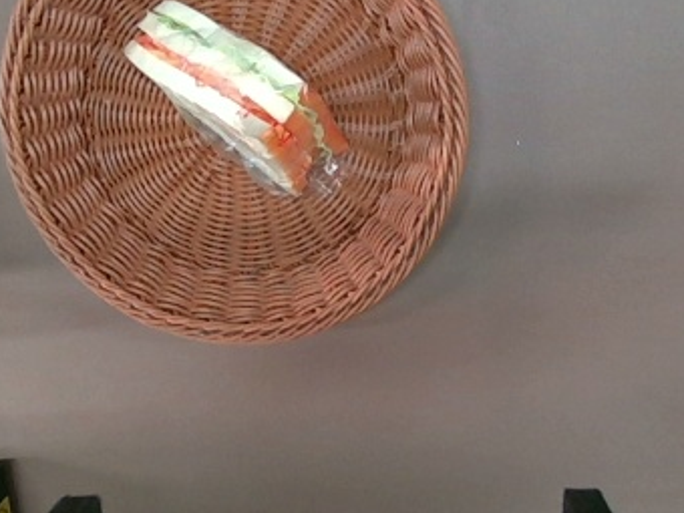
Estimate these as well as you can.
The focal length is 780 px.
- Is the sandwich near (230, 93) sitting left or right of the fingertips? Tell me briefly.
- Should be left.
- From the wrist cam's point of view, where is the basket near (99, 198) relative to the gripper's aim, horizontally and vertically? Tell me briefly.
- I'd say 18.4 centimeters left and 0.4 centimeters up.
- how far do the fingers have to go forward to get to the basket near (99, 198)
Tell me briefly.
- That'd be 38.1 centimeters.
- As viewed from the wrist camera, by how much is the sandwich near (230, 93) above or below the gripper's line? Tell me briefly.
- Shift 7.6 centimeters up to line up.
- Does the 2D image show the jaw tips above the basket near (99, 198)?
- No.
